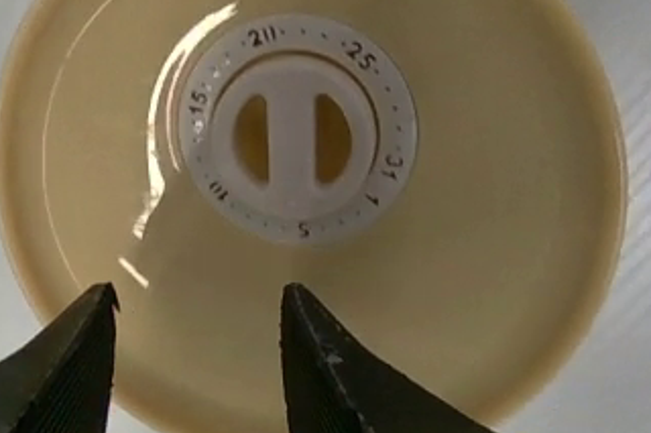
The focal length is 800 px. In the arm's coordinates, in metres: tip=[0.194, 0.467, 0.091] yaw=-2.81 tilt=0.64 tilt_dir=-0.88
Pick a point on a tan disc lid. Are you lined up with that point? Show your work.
Tan disc lid: pixel (298, 72)
Spot straight below the gripper: (200, 287)
Offset right in the image: about 0.017 m
Offset up in the image: about 0.043 m
Image right, in the arm's axes = (cos(yaw), sin(yaw)) = (cos(-2.81), sin(-2.81)) = (-0.946, -0.326)
Image up, in the arm's axes = (-sin(yaw), cos(yaw)) = (0.326, -0.946)
Move = offset right * image right + offset up * image up = 0.017 * (-0.946, -0.326) + 0.043 * (0.326, -0.946) = (-0.002, -0.046) m
Target = tip + move = (0.194, 0.467) + (-0.002, -0.046) = (0.192, 0.421) m
Distance to move = sqrt((-0.002)^2 + (-0.046)^2) = 0.046 m
Lined up (within 0.02 m)? 0.046 >= 0.02, so no
